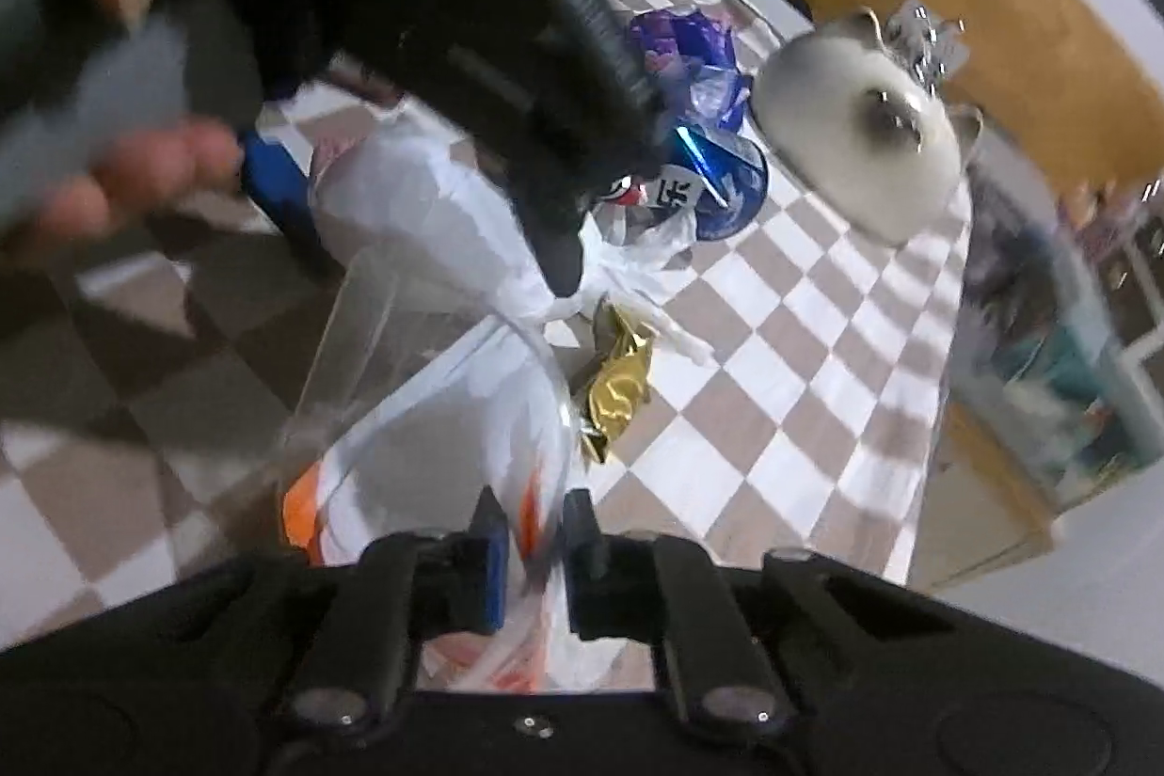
The real-world length of the gold foil wrapper comes to approximately 55mm.
From where the picture was taken, the gold foil wrapper is about 246mm away.
